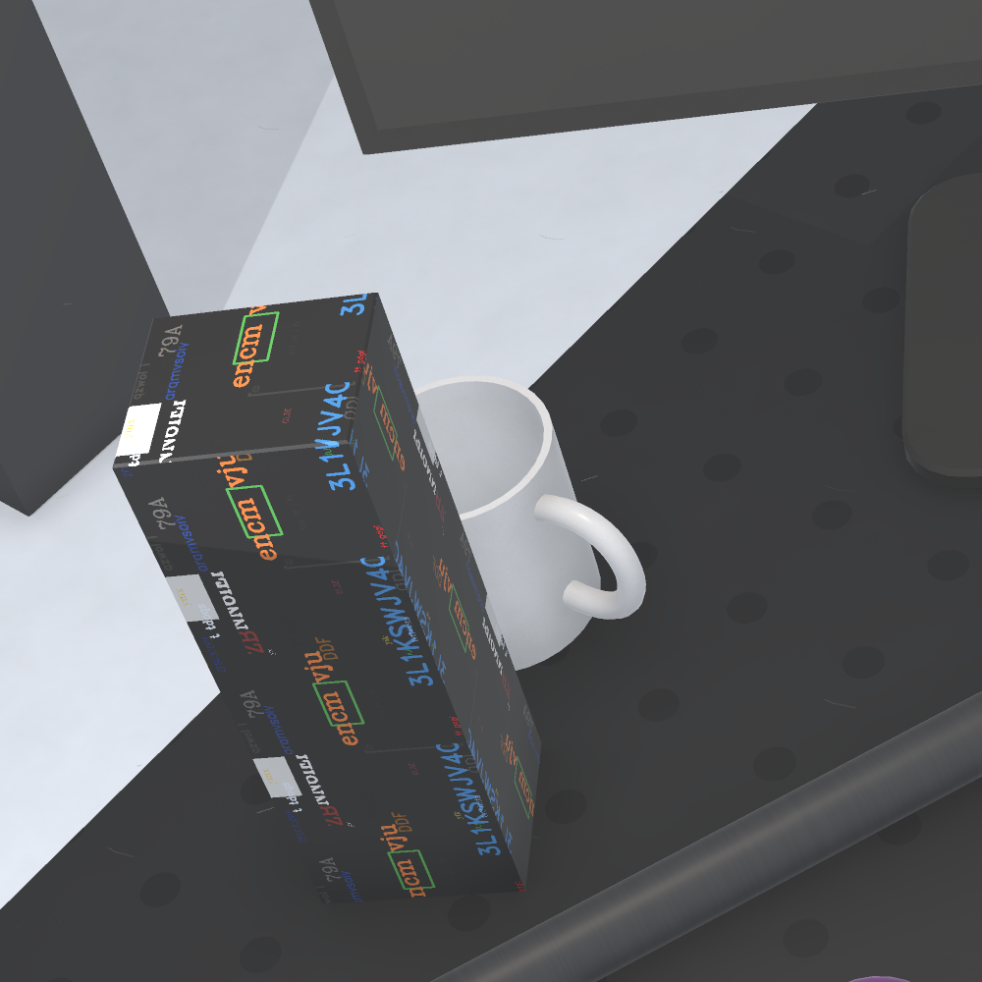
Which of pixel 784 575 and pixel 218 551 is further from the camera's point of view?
pixel 784 575

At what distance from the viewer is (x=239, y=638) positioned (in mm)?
837

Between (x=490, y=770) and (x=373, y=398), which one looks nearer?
(x=373, y=398)

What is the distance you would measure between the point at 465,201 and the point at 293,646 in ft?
5.695

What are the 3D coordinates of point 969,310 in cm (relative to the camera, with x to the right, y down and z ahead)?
(18.4, -6.9, 104.8)

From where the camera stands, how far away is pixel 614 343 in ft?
3.607

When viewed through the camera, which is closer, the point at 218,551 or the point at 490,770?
the point at 218,551

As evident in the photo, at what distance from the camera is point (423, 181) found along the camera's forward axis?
8.467 feet

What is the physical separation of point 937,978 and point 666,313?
341mm

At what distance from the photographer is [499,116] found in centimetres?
100.0

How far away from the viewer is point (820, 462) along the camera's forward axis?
1025 millimetres

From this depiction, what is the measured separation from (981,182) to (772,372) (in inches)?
4.79

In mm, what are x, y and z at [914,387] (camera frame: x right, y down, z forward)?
(159, -39, 1027)

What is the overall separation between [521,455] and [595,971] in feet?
0.698

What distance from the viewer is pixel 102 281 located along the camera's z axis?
2346 millimetres

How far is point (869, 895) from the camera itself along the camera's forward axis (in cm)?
88.5

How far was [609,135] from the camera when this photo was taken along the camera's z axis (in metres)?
2.561
